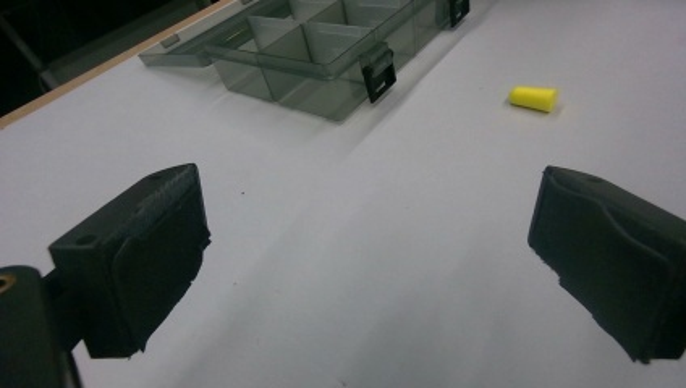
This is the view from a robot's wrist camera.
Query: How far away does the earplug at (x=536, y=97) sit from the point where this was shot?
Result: Depth: 7.8 inches.
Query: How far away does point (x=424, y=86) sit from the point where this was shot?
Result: Depth: 9.5 inches.
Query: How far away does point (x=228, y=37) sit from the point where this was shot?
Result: Depth: 11.0 inches.
